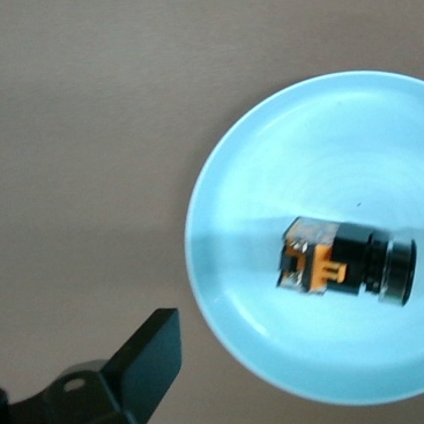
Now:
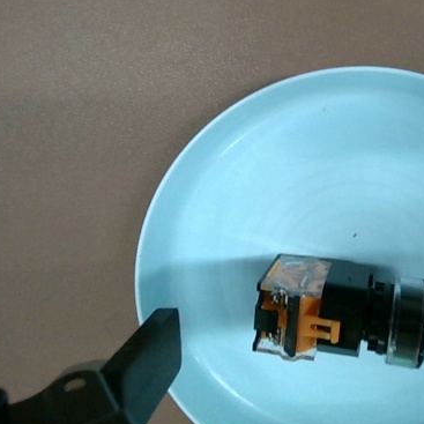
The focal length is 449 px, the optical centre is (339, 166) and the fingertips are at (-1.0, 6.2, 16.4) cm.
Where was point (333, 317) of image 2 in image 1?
[340, 261]
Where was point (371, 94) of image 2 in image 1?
[377, 93]
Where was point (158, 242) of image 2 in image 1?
[204, 202]
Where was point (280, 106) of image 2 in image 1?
[304, 99]
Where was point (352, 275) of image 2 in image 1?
[356, 233]
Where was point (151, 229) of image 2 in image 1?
[201, 191]
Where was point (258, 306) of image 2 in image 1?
[282, 252]
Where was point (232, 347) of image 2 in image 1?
[258, 288]
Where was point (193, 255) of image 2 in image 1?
[231, 215]
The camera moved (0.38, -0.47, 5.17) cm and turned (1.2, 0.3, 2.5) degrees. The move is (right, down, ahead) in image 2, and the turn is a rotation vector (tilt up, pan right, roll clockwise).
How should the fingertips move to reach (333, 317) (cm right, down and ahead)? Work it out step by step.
Same point in image 1: (340, 261)
Lens distortion: small
With the camera's turn undone = (340, 261) rotated by (-1.2, -0.3, -2.5) degrees = (342, 271)
Shift in y = 271 - 317 = -46 px
Pixels from centre = 271 - 166 = 105 px
Depth = (focal length * move down - pixels from centre * move ahead) / shift = (449 * (-0.47) - 105 * 5.17) / (-46) = (-211.03 - 542.85) / (-46) = -753.88 / (-46) = 16.4 cm
Right of the camera = (x - centre x) * depth / focal length = (333 - 339) * 16.4 / 449 = -0.2 cm
Down from the camera = (y - centre y) * depth / focal length = (317 - 166) * 16.4 / 449 = 5.5 cm
From the fingertips = (right, down, depth) - fingertips = (-0.2, 5.5, 16.4) - (-1.0, 6.2, 16.4) = (0.8, -0.7, 0.0) cm
If I closed now, would that point be between the fingertips? yes
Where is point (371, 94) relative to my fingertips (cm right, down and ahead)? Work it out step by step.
Same point in image 1: (377, 93)
Lens distortion: small
With the camera's turn undone = (377, 93) rotated by (-1.2, -0.3, -2.5) degrees = (372, 101)
Shift in y = 101 - 94 = 7 px, too small to triangulate
Depth by eye ~ 18.3 cm
Right of the camera = (x - centre x) * depth / focal length = (371 - 339) * 18.3 / 449 = 1.3 cm
Down from the camera = (y - centre y) * depth / focal length = (94 - 166) * 18.3 / 449 = -2.9 cm
From the fingertips = (right, down, depth) - fingertips = (1.3, -2.9, 18.3) - (-1.0, 6.2, 16.4) = (2.3, -9.1, 1.9) cm
If I closed now, would that point be between the fingertips? no
